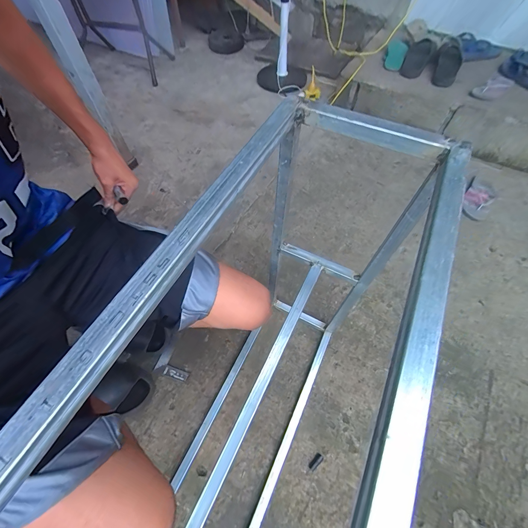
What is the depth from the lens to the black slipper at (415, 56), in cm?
126.5
